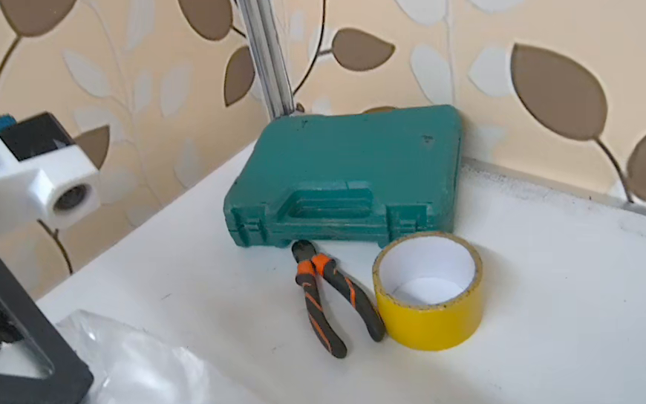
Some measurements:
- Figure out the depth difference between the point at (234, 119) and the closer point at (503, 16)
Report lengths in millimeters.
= 272
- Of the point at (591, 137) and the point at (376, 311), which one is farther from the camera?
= point at (591, 137)
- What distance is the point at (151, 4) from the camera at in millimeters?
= 667
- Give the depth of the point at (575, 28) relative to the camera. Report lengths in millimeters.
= 499
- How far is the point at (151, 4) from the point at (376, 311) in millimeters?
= 478
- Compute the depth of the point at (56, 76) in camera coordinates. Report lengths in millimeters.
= 598
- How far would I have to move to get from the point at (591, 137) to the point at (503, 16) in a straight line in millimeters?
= 141
